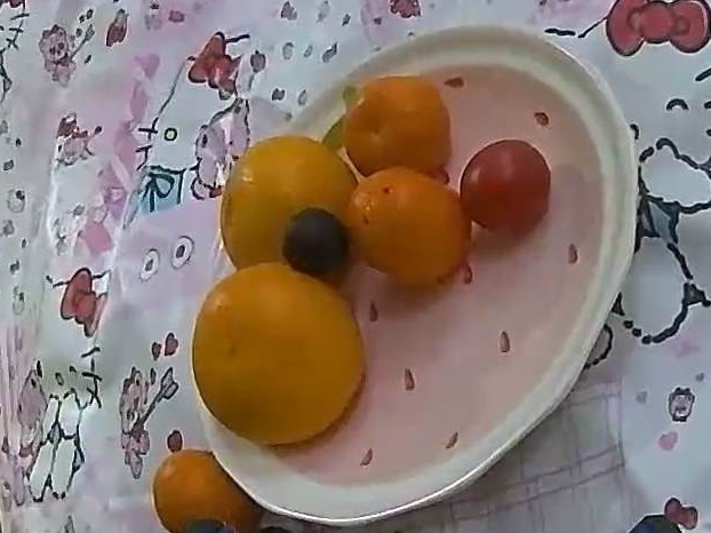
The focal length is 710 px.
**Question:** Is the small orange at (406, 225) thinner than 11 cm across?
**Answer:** yes

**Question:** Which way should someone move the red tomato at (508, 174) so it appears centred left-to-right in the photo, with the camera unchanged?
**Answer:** left

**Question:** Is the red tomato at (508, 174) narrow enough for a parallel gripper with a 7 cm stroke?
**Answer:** yes

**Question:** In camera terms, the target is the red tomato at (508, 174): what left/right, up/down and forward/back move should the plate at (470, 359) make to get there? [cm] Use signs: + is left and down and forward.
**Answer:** (-1.2, -6.2, -1.3)

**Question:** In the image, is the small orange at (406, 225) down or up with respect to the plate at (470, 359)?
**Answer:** up

